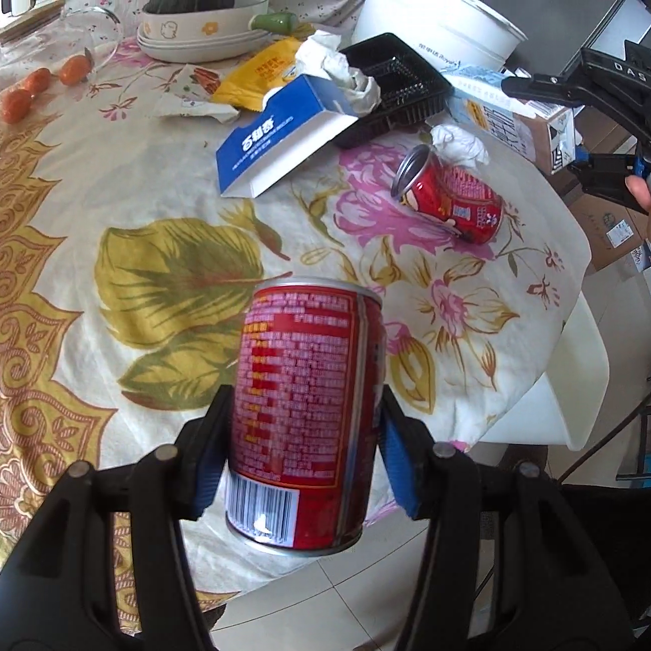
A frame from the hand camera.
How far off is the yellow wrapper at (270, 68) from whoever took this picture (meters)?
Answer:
0.212 m
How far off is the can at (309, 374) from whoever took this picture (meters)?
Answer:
0.091 m
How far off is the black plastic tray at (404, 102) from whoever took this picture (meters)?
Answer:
0.197 m
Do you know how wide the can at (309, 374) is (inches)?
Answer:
1.9 in
